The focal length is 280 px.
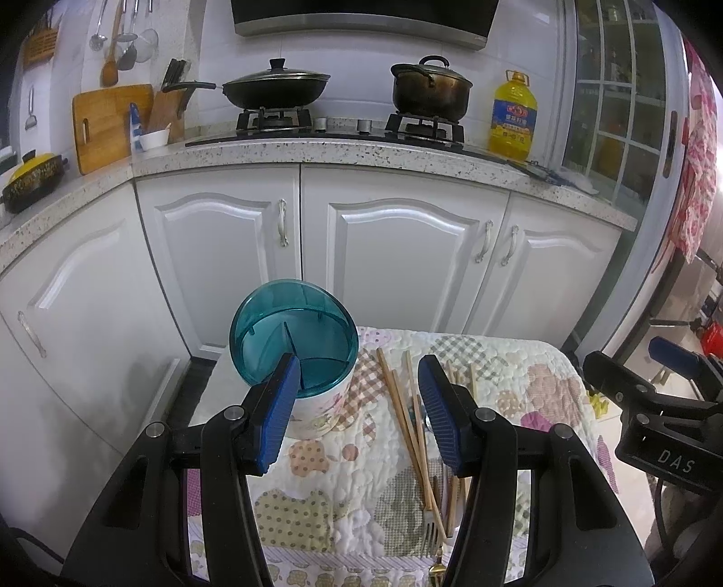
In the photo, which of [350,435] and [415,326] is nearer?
[350,435]

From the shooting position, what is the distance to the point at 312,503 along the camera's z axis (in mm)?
221

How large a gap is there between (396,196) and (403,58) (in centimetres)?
70.9

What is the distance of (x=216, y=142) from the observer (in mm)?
498

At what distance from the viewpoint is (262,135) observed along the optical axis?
534 millimetres

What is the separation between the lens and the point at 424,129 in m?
0.670

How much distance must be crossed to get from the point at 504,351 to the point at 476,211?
300 mm

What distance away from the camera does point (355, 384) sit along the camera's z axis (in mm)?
353

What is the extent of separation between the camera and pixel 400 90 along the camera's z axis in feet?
1.952

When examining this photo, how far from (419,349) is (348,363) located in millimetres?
199

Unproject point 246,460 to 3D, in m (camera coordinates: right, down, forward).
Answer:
(-0.031, 0.046, 0.063)

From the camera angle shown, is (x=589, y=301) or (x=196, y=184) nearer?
(x=196, y=184)

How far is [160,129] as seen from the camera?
0.657m

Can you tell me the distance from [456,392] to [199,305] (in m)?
0.812

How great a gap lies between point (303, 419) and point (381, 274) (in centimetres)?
45.0

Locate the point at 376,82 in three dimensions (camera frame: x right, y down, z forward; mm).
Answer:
(69, -786, 806)

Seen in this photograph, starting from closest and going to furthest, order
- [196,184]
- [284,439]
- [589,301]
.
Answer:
[284,439]
[196,184]
[589,301]

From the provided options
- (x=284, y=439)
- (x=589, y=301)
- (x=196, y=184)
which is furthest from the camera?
(x=589, y=301)

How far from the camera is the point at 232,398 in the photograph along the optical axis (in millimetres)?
316

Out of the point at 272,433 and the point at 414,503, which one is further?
the point at 414,503

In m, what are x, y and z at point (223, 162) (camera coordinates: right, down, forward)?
(-0.267, -0.264, 0.463)

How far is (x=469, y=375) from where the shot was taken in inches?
14.68

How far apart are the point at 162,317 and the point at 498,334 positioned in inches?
40.43
